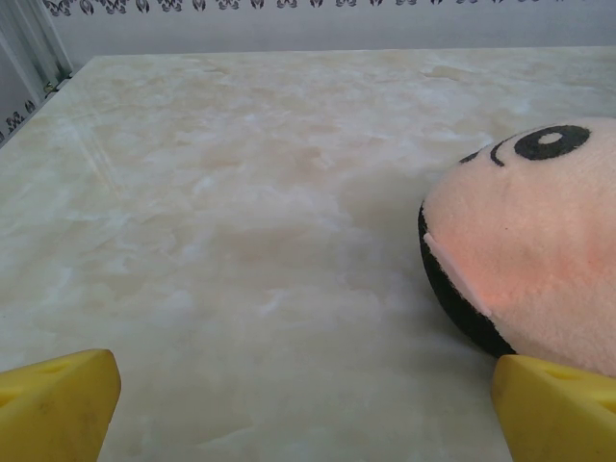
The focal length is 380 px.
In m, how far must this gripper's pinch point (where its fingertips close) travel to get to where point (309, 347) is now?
0.08

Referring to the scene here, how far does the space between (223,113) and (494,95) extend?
22.9 centimetres

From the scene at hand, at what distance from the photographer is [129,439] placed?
0.15 metres

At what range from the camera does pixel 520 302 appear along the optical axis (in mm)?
112

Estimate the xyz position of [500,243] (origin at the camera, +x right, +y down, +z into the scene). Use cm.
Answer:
(6.0, 0.3, 11.4)

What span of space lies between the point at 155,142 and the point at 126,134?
0.03 metres

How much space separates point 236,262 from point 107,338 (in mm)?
72

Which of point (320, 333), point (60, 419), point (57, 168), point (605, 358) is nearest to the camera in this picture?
point (60, 419)

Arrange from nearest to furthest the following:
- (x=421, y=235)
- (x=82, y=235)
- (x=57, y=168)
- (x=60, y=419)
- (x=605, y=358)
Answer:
1. (x=60, y=419)
2. (x=605, y=358)
3. (x=421, y=235)
4. (x=82, y=235)
5. (x=57, y=168)

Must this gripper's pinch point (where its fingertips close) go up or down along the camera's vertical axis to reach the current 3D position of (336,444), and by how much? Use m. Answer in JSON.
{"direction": "down", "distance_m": 0.046}

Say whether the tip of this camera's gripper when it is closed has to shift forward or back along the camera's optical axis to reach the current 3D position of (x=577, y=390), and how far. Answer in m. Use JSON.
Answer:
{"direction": "back", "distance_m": 0.021}

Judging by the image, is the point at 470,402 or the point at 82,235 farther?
the point at 82,235

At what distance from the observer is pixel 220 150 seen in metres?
0.28

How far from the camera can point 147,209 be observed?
0.24 metres

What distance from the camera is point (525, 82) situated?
332 millimetres

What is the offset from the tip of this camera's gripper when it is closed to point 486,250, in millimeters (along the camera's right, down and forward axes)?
(56, -29, 22)

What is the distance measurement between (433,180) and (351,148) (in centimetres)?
6.3

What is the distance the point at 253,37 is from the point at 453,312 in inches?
14.71

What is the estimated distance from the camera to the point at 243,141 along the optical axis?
28.7 cm

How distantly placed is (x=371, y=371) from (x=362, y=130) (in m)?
0.19

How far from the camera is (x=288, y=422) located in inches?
5.92

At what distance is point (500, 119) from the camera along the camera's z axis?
11.50 inches

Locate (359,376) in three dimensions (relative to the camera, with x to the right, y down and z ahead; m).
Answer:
(0.025, 0.061, 0.161)

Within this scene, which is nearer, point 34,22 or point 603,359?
point 603,359

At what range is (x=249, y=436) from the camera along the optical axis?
14.7 cm

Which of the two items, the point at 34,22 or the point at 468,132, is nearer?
the point at 468,132

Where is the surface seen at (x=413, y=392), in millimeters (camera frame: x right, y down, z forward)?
(46, 65, 156)
